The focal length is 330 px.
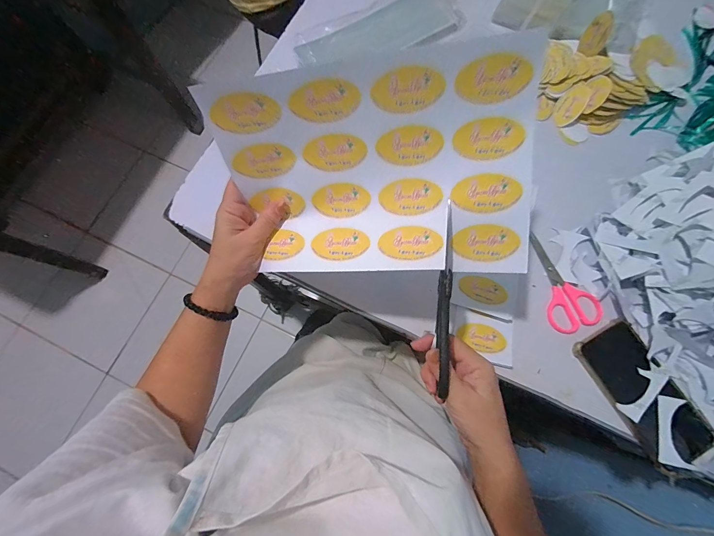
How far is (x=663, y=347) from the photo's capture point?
40.4 centimetres

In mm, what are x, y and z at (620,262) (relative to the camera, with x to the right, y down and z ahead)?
(345, -7, 426)

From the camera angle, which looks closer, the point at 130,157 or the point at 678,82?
the point at 678,82

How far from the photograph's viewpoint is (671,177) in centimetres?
42.0

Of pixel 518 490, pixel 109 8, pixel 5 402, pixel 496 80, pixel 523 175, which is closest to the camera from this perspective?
pixel 496 80

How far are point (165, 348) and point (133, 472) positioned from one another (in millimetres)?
154

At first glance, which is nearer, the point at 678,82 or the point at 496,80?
the point at 496,80

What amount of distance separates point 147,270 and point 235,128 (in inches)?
52.26

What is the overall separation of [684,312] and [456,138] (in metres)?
0.35

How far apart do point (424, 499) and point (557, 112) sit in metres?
0.56

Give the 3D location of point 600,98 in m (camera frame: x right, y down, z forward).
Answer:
(0.369, -0.256, 0.493)

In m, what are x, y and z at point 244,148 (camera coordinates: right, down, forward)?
(-0.111, -0.118, 0.320)

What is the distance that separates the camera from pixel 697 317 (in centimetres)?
38.4

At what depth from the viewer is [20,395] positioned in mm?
1291

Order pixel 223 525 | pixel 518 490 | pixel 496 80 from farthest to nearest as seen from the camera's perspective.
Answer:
pixel 518 490, pixel 496 80, pixel 223 525

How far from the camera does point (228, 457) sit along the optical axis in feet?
0.77

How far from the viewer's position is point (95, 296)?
1.32 m

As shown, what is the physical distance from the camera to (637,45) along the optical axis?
21.49 inches

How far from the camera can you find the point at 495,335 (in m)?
0.43

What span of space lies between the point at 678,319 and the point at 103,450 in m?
0.60

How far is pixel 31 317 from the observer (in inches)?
50.09

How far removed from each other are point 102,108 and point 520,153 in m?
1.45

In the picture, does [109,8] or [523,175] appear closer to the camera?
[523,175]
